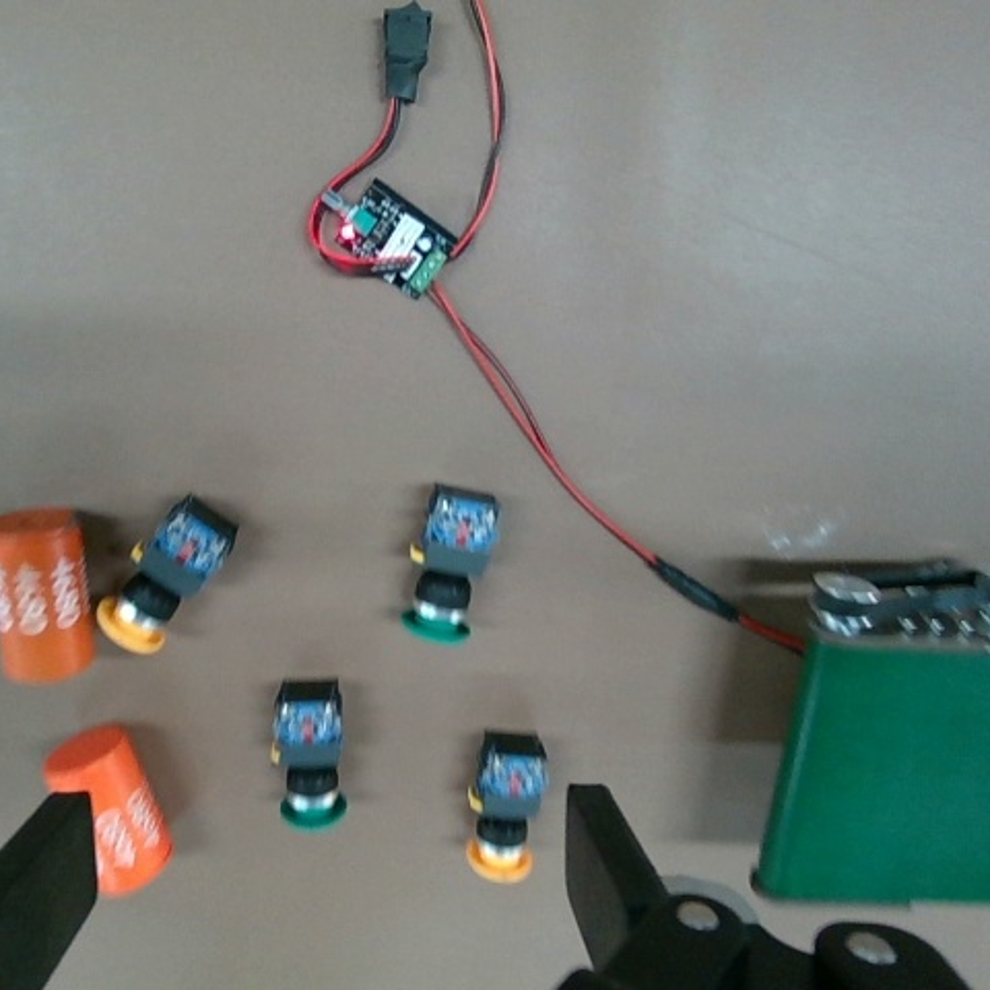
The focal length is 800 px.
**Which side of the image centre is crowded by the orange cylinder at column 34, row 545, right or left? Return JSON.**
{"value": "left"}

**If something struck the orange cylinder at column 34, row 545 on its left as seen in the photo, would the orange cylinder at column 34, row 545 move toward the middle or the edge of the frame? Return JSON.**
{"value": "the middle"}

